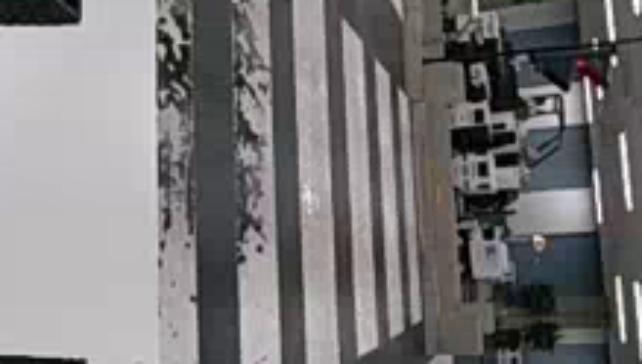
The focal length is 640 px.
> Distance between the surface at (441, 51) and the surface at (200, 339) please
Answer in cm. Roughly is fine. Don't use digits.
five hundred twenty-two centimetres
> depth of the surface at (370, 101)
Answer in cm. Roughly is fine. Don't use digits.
four hundred eighty-eight centimetres
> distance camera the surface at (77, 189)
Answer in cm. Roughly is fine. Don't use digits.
fifty-one centimetres
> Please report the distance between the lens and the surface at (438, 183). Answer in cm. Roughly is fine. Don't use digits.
seven hundred thirty-six centimetres
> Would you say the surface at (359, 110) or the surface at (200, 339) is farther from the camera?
the surface at (359, 110)
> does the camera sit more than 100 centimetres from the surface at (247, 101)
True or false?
true
